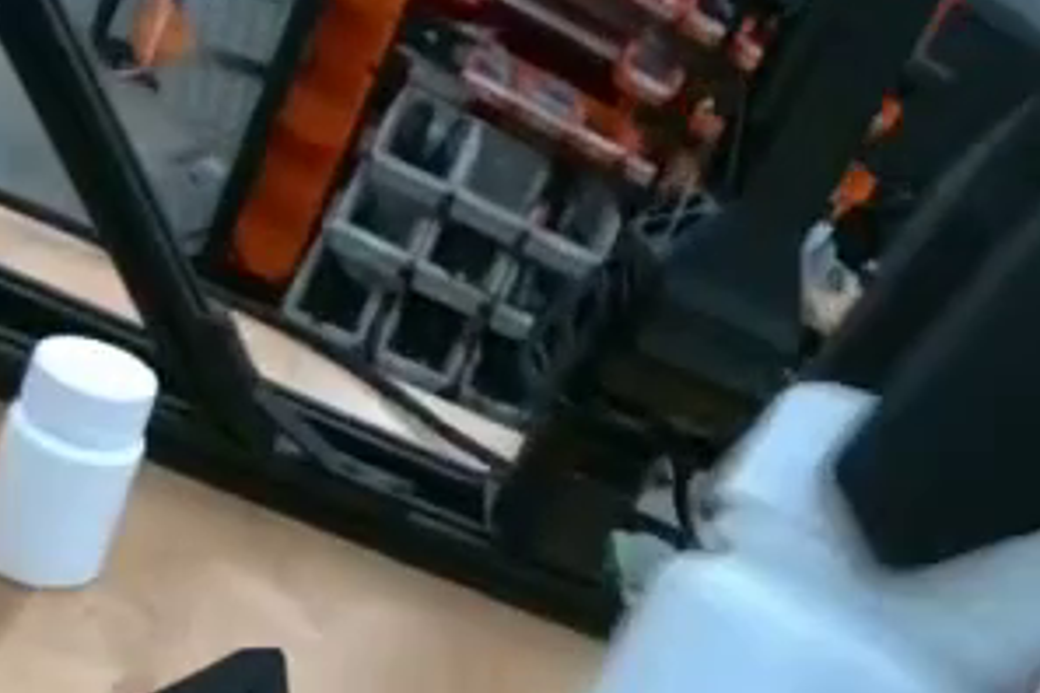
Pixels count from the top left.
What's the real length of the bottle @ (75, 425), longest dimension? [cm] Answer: 7.7
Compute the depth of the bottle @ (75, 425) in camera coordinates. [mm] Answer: 327
